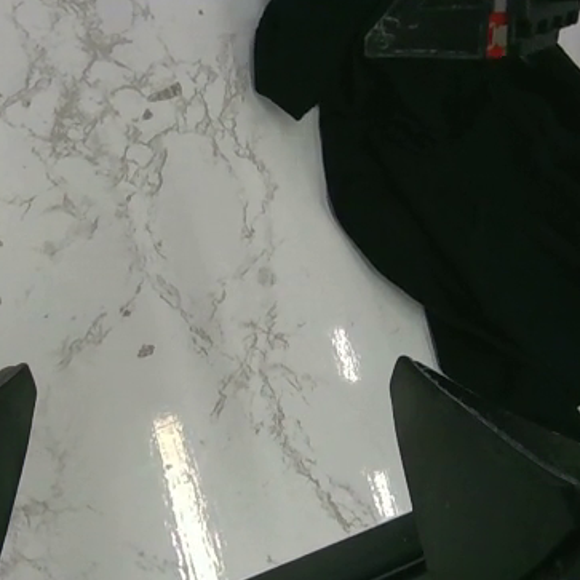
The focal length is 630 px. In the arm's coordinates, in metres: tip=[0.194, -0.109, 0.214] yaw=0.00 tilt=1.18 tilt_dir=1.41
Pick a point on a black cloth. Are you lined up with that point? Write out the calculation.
Black cloth: pixel (486, 179)
Where the gripper would land if it went straight down: (79, 435)
Offset right in the picture ≈ 0.285 m
Offset up in the picture ≈ 0.187 m
Picture right, in the arm's axes = (cos(yaw), sin(yaw)) = (cos(0.00), sin(0.00)) = (1.000, 0.000)
Picture up, in the arm's axes = (-sin(yaw), cos(yaw)) = (0.000, 1.000)
Move = offset right · picture right + offset up · picture up = 0.285 · (1.000, 0.000) + 0.187 · (0.000, 1.000) = (0.285, 0.187) m
Target = tip + move = (0.194, -0.109) + (0.285, 0.187) = (0.479, 0.078) m
Length of the move = √(0.285² + 0.187²) = 0.341 m
Lined up (within 0.02 m)? 0.341 ≥ 0.02, so no
